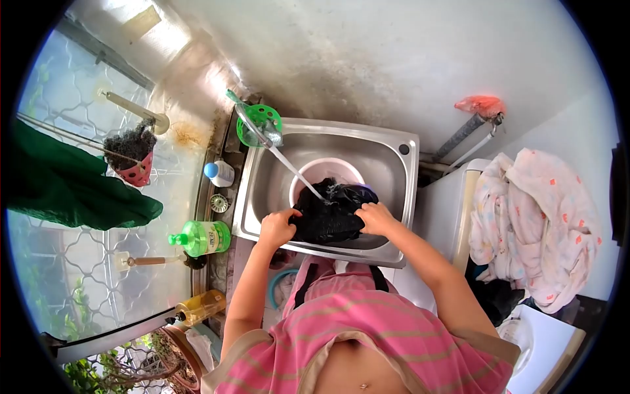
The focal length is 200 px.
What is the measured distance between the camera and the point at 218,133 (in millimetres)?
707

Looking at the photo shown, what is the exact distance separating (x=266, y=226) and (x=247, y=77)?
596 mm

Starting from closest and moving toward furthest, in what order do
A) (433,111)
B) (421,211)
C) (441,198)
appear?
(441,198), (433,111), (421,211)

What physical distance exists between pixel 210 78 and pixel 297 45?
12.06 inches

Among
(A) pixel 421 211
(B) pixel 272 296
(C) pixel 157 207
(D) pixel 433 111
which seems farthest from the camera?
(B) pixel 272 296

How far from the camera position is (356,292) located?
1.053 ft

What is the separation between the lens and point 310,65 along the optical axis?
583mm

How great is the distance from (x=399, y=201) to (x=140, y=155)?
0.79 m

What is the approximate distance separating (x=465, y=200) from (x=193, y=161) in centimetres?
88.6

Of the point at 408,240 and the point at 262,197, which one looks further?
the point at 262,197

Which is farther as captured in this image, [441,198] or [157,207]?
[441,198]

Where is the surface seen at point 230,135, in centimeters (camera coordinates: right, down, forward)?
(-34.1, -23.6, 72.7)

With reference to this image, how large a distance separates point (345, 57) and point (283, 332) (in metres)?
0.71

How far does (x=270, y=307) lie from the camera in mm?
1234

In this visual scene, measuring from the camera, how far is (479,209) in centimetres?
38.4

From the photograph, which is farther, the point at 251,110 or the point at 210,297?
the point at 210,297

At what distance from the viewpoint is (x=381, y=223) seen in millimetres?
509

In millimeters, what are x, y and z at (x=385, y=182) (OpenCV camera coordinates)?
(265, -47, 742)

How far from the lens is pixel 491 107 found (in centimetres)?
43.9

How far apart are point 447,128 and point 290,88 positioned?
30.31 inches

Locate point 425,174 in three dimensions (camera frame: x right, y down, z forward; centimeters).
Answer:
(72.7, -13.6, 120.7)

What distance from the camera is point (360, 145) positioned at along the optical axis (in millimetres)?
730

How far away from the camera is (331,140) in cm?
75.7
